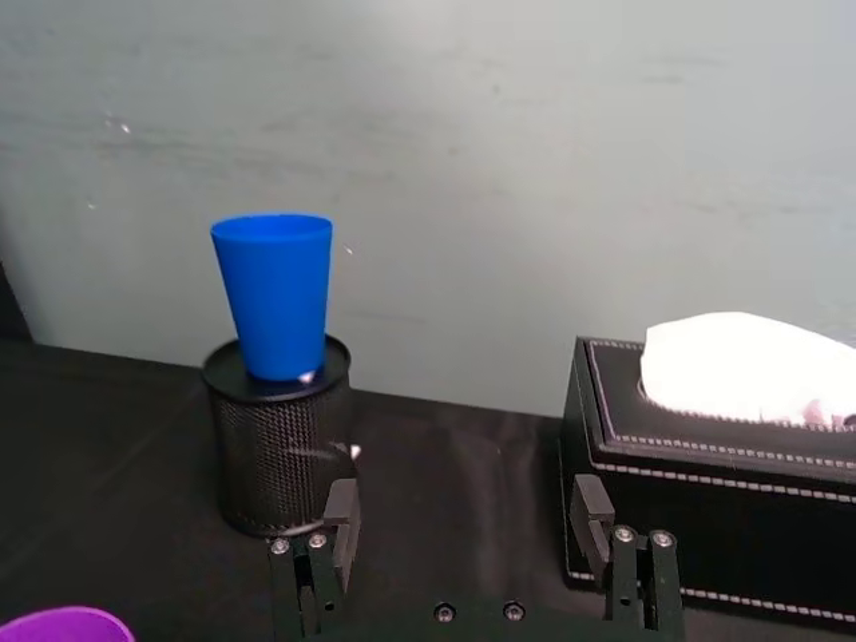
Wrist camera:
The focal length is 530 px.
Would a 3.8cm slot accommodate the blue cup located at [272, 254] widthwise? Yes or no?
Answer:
no
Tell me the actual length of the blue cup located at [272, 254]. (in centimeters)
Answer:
The span of the blue cup located at [272, 254] along its longest direction is 9.4cm.
